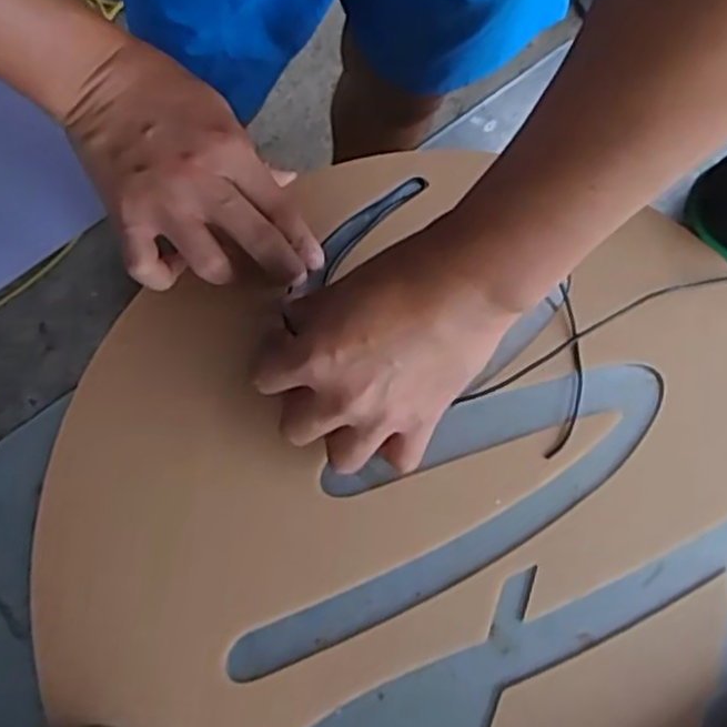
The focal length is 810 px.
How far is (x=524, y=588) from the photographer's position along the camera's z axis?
0.453 meters

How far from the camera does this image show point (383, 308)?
1.242ft

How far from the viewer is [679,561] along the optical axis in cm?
46.0

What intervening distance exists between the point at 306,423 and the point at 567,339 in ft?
0.537

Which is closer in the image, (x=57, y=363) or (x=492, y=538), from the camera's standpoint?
(x=492, y=538)

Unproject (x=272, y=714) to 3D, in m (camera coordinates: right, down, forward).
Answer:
(-0.046, 0.173, 0.434)

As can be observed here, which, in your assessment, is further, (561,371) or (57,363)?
(57,363)

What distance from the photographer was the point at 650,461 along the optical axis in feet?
1.539

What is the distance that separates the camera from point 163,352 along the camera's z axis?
0.461 metres

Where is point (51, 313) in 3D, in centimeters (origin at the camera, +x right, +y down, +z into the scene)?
(-46.7, -7.8, 120.3)

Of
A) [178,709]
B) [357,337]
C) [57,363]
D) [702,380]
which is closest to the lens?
[357,337]

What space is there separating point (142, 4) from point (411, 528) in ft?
1.451

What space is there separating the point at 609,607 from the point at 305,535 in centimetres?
16.7

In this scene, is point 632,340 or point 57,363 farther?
point 57,363

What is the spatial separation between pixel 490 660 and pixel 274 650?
112mm

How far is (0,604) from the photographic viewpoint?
43.8cm

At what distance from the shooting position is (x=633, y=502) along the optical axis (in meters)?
0.465

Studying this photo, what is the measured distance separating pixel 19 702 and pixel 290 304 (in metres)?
0.243

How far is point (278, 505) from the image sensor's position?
457mm

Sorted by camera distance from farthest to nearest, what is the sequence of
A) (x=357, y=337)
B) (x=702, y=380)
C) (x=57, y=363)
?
(x=57, y=363) > (x=702, y=380) > (x=357, y=337)

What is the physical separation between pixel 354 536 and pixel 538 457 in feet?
0.365

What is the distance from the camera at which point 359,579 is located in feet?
1.473

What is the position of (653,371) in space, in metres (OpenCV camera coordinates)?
(0.168, 0.003, 0.475)
